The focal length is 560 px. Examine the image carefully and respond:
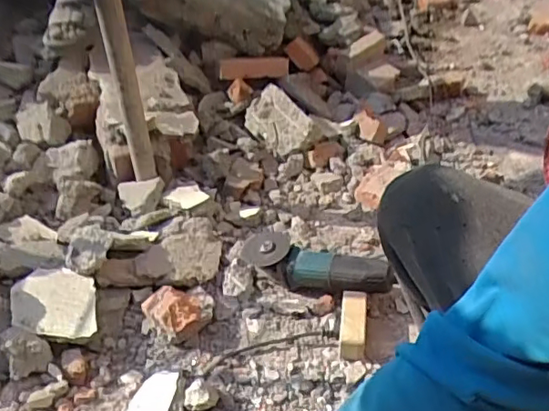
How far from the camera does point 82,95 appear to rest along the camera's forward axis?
4.122 feet

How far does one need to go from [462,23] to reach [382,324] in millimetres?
1388

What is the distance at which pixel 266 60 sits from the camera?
1442 millimetres

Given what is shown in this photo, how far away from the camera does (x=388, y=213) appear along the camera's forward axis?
0.534m

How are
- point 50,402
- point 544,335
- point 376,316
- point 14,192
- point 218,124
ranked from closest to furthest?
point 544,335 < point 50,402 < point 376,316 < point 14,192 < point 218,124

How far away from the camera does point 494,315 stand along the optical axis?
39.2cm

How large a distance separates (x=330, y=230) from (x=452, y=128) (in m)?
0.489

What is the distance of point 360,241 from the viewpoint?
1.105 m

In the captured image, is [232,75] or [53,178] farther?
[232,75]

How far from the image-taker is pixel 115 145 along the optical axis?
3.823 ft

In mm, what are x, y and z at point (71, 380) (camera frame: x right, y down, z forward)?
(-314, 271, 870)

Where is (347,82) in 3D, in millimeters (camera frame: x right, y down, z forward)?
(204, -345, 1563)

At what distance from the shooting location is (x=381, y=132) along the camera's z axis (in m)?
1.362

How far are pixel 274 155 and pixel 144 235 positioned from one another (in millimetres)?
389

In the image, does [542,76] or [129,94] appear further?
[542,76]

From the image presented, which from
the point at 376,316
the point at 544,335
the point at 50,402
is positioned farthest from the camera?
the point at 376,316

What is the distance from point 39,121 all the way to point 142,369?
0.642 m

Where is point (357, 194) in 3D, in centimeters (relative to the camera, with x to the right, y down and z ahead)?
(17.9, -2.5, 120.6)

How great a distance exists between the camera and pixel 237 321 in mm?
965

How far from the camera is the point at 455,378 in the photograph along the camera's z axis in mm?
394

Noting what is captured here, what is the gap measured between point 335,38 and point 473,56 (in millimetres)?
453

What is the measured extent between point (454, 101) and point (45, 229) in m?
1.077

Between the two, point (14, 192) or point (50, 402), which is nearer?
point (50, 402)
